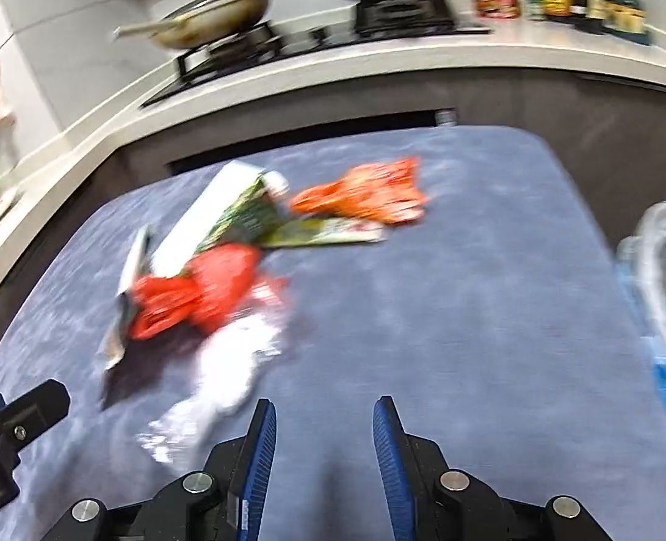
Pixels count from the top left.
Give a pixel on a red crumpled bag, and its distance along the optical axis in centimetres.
(200, 289), 23.9 centimetres

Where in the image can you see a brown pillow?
Not found

